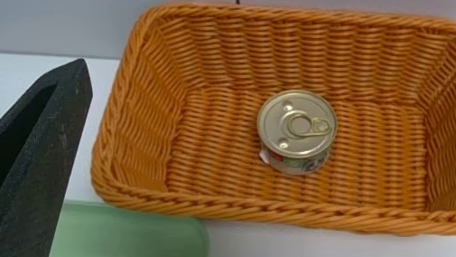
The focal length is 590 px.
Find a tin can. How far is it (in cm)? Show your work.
Location: (294, 118)
Endpoints: (297, 90), (297, 175)
Span in pixels = 175 - 90 = 85 px
Physical span: about 7.3 cm
Distance from the camera = focal length * physical span / span in pixels = 590 * 7.3 / 85 = 50.7 cm
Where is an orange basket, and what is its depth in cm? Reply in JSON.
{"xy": [406, 182], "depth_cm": 49.5}
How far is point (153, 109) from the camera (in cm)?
50.5
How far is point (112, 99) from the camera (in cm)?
45.9
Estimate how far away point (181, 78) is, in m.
0.547
